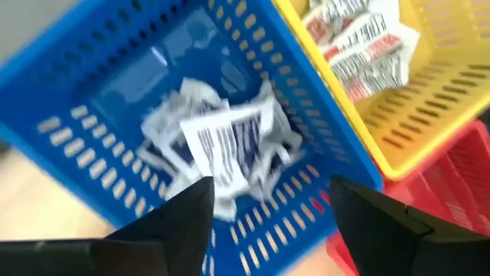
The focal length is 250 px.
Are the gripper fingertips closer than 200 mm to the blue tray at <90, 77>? Yep
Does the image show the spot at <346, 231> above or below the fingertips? Below
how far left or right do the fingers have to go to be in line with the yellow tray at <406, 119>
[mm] 87 right
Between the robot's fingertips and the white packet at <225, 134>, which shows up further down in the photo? The robot's fingertips
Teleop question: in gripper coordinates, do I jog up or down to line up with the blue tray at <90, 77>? up
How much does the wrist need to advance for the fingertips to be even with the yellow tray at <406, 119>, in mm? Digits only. 50
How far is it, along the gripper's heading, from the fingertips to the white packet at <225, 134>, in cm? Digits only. 2.4
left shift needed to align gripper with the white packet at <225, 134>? Yep
